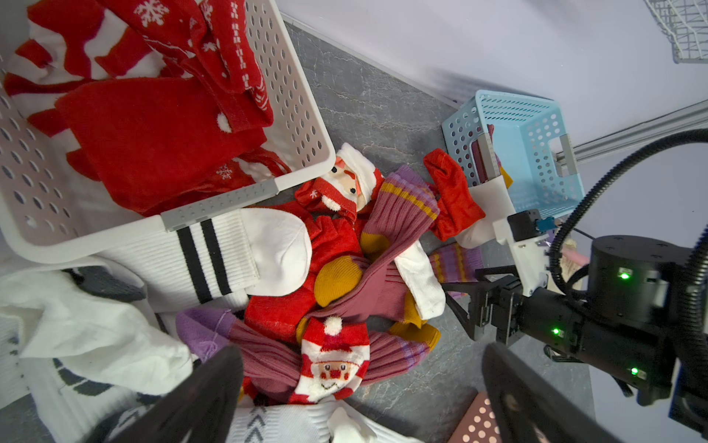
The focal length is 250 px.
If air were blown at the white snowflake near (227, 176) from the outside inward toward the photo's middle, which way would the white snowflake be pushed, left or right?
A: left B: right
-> B: right
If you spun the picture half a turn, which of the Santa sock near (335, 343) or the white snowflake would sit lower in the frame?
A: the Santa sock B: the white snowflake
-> B: the white snowflake
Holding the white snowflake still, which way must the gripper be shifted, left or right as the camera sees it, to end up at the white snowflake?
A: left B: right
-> A: left
